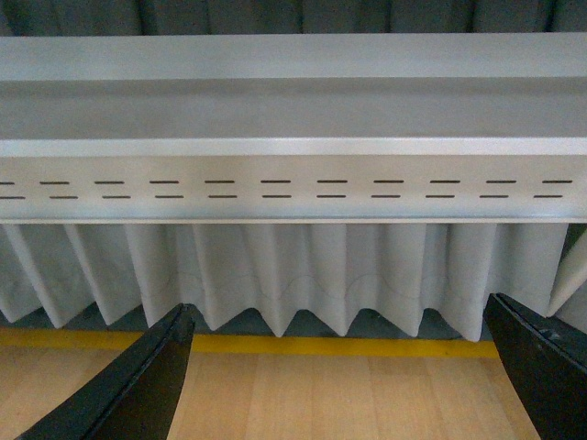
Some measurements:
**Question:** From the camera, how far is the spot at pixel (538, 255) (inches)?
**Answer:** 26.5

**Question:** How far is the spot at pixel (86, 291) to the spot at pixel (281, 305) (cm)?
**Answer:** 42.4

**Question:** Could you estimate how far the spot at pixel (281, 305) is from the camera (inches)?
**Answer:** 30.0

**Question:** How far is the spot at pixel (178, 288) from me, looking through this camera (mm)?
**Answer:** 813

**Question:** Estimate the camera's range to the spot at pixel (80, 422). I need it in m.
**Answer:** 0.060

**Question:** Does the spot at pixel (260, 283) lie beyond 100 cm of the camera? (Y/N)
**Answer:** N.

